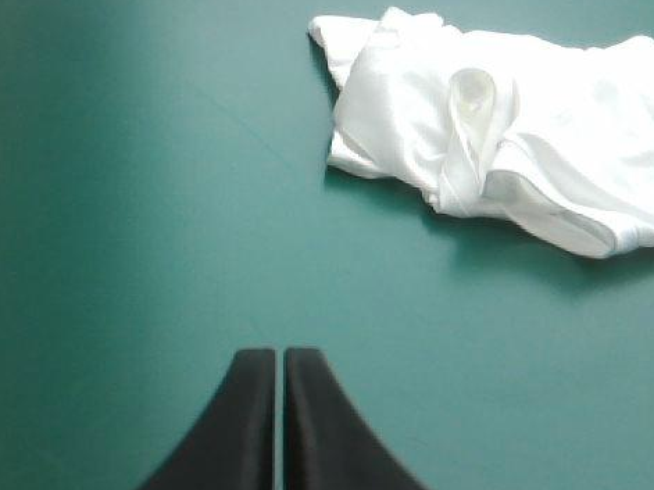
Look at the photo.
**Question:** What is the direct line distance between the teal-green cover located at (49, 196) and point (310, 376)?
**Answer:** Approximately 34.8cm

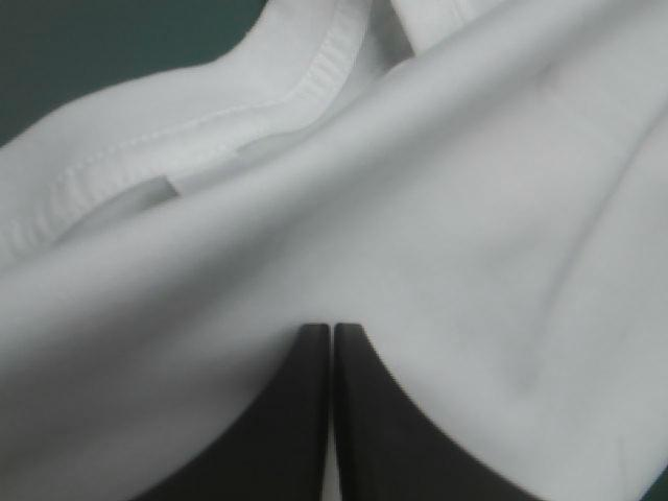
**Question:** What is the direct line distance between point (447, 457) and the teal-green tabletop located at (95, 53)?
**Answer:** Approximately 10.7cm

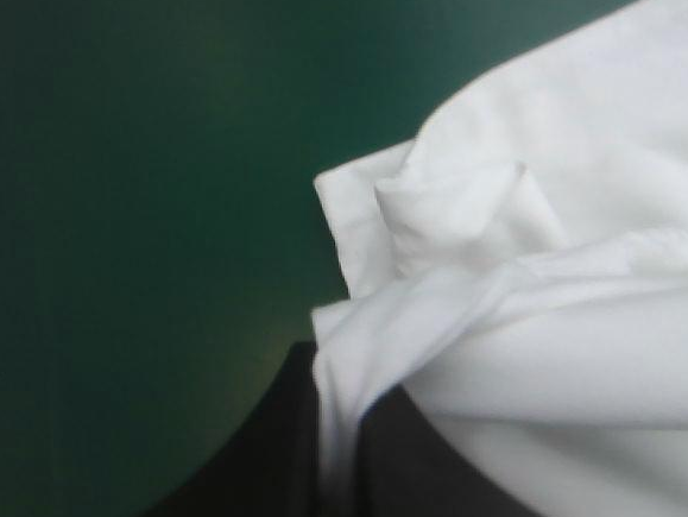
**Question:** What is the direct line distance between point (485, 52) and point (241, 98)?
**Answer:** Approximately 9.7cm

